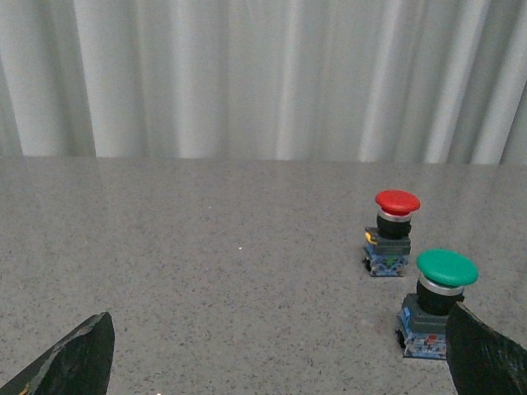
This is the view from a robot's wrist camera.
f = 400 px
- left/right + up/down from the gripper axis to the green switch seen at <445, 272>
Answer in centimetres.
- right by 13 cm / down by 8 cm
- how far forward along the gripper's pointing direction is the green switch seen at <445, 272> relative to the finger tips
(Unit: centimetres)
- 14 cm
